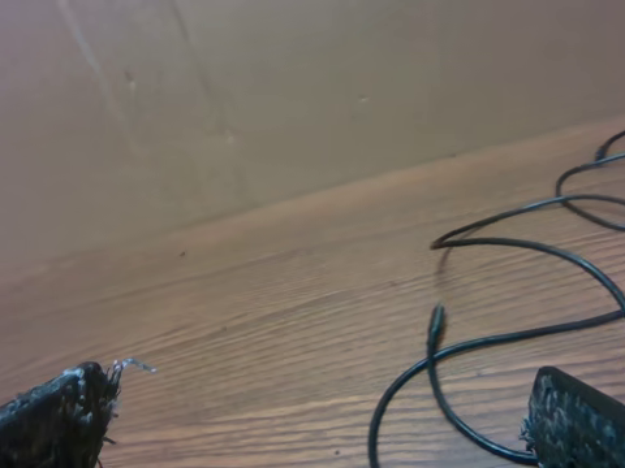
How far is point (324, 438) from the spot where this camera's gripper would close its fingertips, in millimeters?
210

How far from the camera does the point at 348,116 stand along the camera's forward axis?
0.582m

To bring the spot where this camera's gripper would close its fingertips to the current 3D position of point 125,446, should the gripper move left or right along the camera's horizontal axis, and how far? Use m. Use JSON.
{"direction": "left", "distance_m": 0.147}

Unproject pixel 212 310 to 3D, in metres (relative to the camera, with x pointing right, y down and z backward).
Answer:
(-0.106, 0.081, -0.454)

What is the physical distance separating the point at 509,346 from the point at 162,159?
0.532 metres

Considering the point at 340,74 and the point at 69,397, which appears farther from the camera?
the point at 340,74

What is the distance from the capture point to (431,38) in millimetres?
526

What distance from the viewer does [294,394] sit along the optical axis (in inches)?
12.60

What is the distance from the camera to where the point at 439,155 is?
0.600 meters

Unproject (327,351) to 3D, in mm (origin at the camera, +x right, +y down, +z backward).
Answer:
(13, 97, -347)

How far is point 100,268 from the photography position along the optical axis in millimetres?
644

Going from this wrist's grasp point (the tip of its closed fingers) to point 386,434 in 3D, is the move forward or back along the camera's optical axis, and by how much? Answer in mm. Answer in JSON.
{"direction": "forward", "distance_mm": 172}

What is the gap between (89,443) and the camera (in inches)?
3.43

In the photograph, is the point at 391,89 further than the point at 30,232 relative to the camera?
No

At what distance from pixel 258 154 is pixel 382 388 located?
41.2 centimetres

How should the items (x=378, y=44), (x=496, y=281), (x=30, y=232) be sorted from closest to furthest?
(x=496, y=281) → (x=378, y=44) → (x=30, y=232)

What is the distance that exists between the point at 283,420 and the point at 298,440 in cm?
2.2

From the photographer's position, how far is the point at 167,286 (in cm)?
52.9

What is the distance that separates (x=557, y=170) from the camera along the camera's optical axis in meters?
0.474

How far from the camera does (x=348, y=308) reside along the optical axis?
1.264ft

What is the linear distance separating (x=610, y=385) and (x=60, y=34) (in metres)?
0.692

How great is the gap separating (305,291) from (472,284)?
6.34 inches

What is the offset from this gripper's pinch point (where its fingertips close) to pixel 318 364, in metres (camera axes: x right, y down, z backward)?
(0.002, 0.070, -0.243)

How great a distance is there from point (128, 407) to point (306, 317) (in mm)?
170

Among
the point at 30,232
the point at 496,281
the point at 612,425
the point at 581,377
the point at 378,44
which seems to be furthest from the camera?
the point at 30,232

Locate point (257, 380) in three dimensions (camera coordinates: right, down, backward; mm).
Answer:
(-45, 119, -345)

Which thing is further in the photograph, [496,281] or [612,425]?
[496,281]
